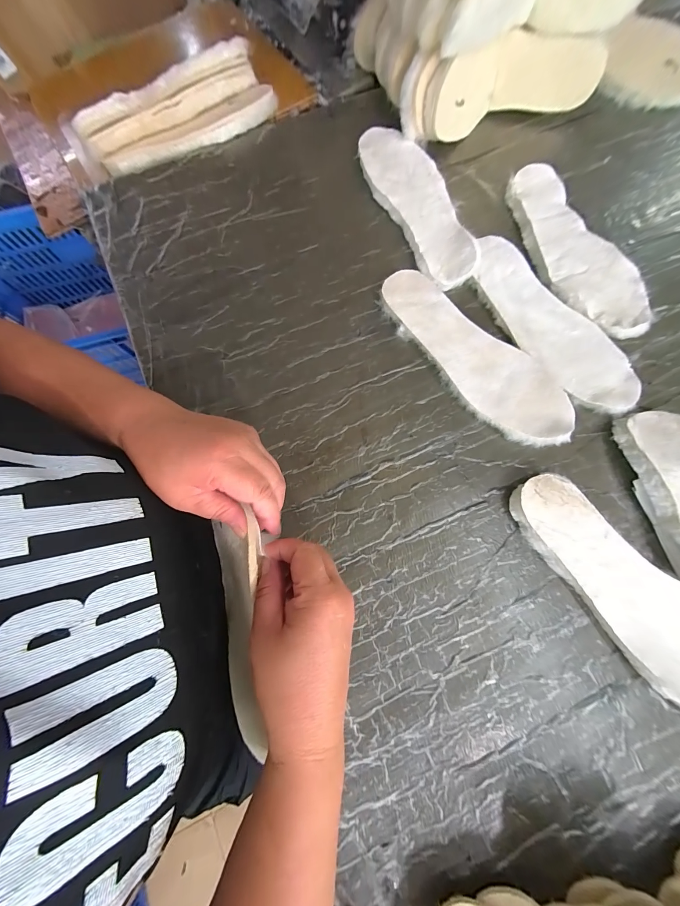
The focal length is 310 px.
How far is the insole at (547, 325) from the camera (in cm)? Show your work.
Edges: (476, 242), (638, 400)
Physical span ≈ 27.8 cm
Span in the image = √((638 - 476)² + (400 - 242)²) = 226 px
Distance from the camera = focal length · physical span / span in the image = 310 · 27.8 / 226 = 38.1 cm
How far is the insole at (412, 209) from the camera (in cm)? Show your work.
Edges: (372, 127), (461, 285)
Physical span ≈ 24.6 cm
Span in the image = √((461 - 372)² + (285 - 127)²) = 181 px
Distance from the camera = focal length · physical span / span in the image = 310 · 24.6 / 181 = 42.1 cm
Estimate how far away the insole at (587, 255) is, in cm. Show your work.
Edges: (511, 177), (644, 333)
Physical span ≈ 26.7 cm
Span in the image = √((644 - 511)² + (333 - 177)²) = 205 px
Distance from the camera = focal length · physical span / span in the image = 310 · 26.7 / 205 = 40.4 cm
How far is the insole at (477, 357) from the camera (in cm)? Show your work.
Edges: (380, 292), (571, 437)
Physical span ≈ 28.8 cm
Span in the image = √((571 - 380)² + (437 - 292)²) = 240 px
Distance from the camera = focal length · physical span / span in the image = 310 · 28.8 / 240 = 37.2 cm
